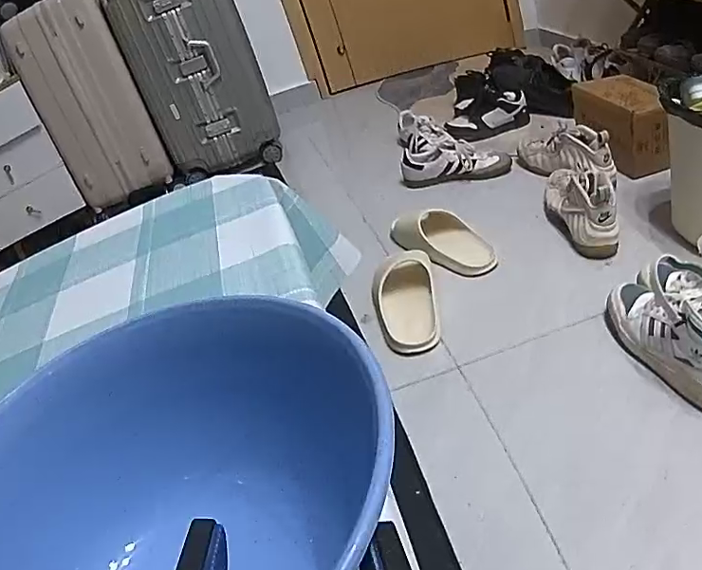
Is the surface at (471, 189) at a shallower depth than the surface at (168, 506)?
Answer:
No.
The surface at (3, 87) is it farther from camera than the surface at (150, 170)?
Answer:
No.
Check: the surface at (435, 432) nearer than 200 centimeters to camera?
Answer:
Yes.
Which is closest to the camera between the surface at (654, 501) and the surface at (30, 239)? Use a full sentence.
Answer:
Comparing how far the surface at (654, 501) and the surface at (30, 239) are from the camera, the nearer is the surface at (654, 501).
